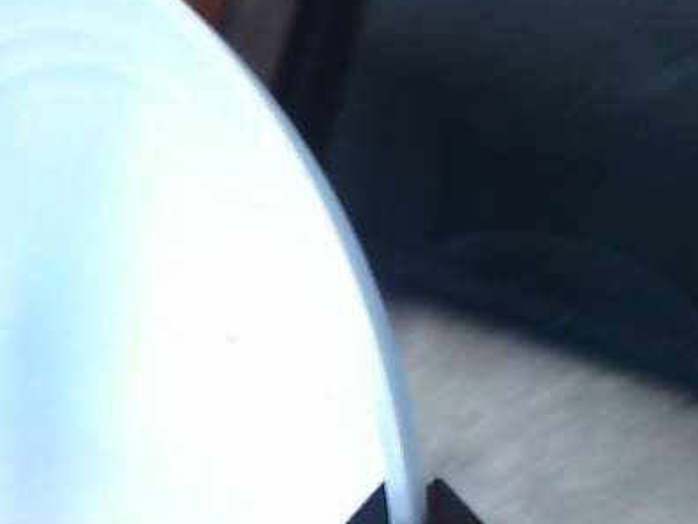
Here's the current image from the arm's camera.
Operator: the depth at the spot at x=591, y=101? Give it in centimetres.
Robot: About 22.4 cm.
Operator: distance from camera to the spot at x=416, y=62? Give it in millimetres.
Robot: I'd estimate 261 mm.
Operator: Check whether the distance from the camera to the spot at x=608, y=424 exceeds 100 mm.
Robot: yes
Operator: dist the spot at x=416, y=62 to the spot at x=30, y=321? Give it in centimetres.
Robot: 14.2 cm
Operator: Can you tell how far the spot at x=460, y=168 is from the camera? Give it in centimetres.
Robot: About 24.6 cm from the camera.
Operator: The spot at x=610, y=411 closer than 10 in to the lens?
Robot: yes
